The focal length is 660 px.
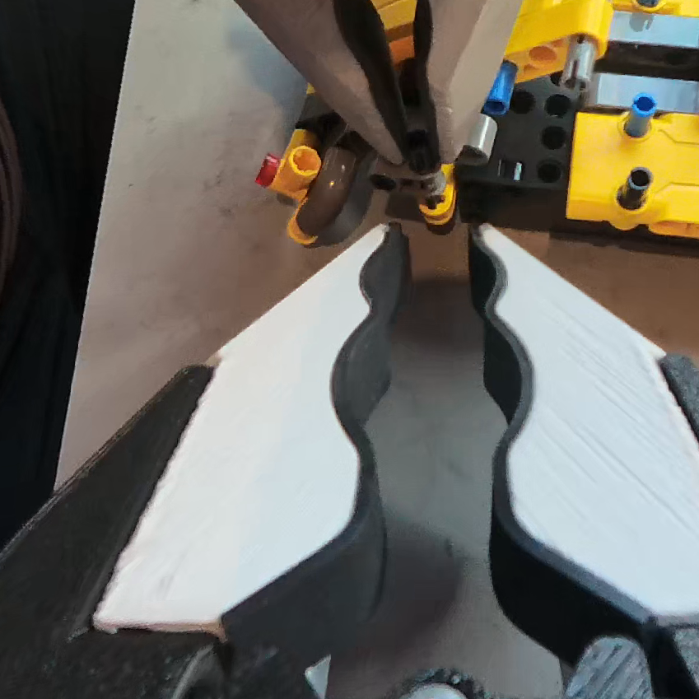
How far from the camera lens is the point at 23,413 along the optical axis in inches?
12.21

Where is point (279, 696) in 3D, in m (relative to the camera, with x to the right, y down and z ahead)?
(-0.005, 0.029, 0.060)

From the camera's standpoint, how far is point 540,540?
7.0 cm

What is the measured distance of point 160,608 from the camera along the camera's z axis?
6.9cm

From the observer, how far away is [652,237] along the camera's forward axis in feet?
0.485

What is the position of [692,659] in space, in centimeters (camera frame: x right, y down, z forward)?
(3.1, 2.8, 5.8)

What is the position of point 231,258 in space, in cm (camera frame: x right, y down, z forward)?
(-2.8, -2.4, 17.3)

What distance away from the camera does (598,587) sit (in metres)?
0.065

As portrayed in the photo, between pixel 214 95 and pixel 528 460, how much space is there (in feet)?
0.483

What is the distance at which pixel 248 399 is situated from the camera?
0.092 meters

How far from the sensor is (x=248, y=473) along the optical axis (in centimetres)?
8.2

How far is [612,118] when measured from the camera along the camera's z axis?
125mm

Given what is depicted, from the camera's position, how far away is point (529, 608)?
0.074 m
